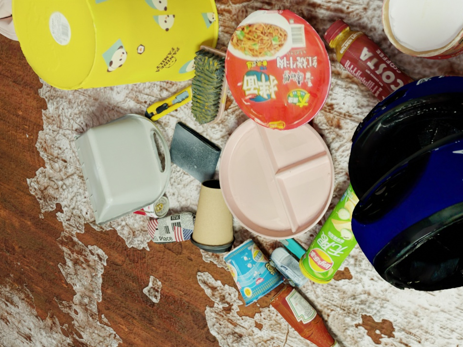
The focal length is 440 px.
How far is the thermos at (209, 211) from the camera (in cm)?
91.2
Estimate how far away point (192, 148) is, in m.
0.916
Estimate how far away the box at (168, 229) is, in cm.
101.6
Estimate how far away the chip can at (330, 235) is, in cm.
77.9
